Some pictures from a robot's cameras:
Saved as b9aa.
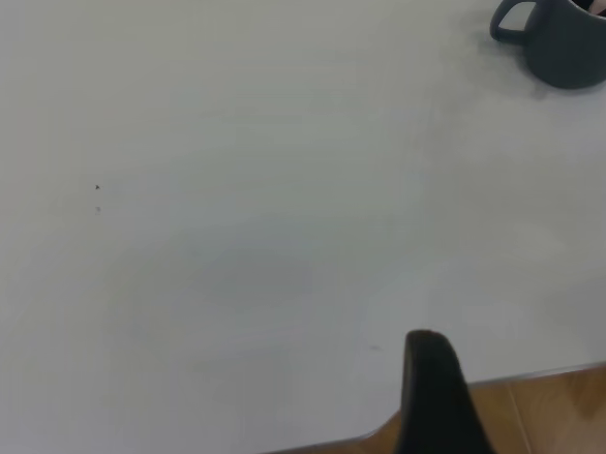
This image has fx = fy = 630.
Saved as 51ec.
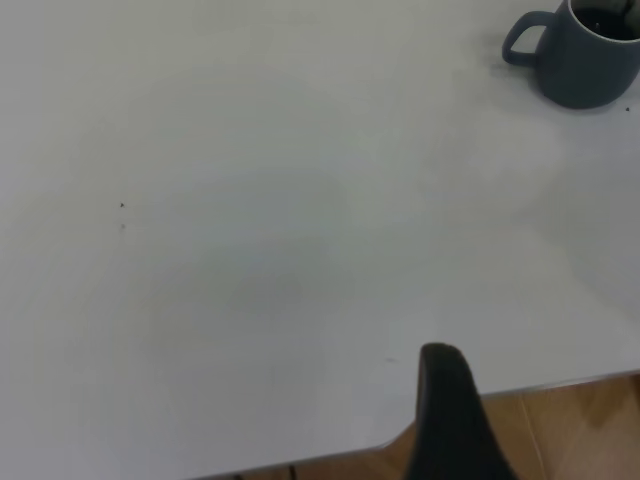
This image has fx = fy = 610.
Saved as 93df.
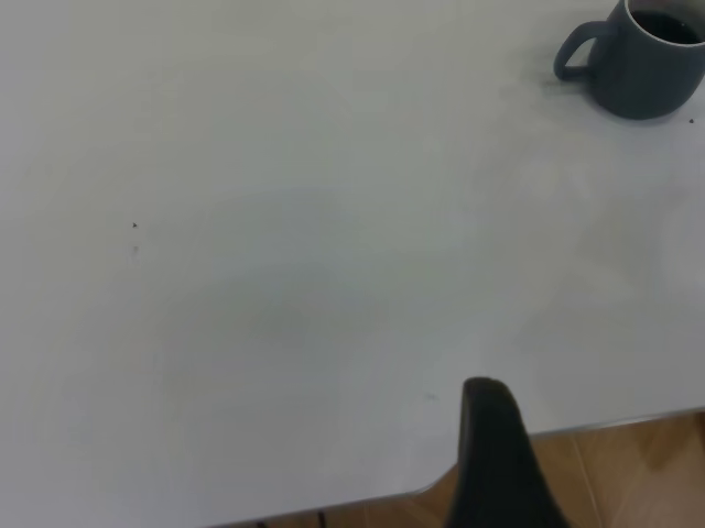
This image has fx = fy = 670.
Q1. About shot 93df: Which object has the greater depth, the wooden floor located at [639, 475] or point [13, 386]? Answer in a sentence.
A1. Comparing how far the wooden floor located at [639, 475] and point [13, 386] are from the camera, the farther is the wooden floor located at [639, 475].

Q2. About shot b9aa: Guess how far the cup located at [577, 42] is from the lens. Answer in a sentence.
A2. The depth of the cup located at [577, 42] is 53.8 centimeters.

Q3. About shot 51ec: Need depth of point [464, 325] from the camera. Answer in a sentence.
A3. From the lens, point [464, 325] is about 49.2 centimeters away.

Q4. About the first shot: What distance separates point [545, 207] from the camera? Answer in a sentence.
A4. From the lens, point [545, 207] is about 53.4 centimeters away.

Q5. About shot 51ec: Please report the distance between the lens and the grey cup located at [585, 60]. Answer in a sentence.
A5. The photo places the grey cup located at [585, 60] at a depth of 53.6 centimeters.

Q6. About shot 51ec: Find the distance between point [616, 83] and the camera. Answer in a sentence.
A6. The estimated depth of point [616, 83] from the camera is 55.4 centimeters.

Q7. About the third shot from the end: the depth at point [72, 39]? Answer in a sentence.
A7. From where the picture was taken, point [72, 39] is about 60.9 centimeters away.

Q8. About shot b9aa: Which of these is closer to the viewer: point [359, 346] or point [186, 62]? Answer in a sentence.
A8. Of point [359, 346] and point [186, 62], the lower depth value goes to point [359, 346].

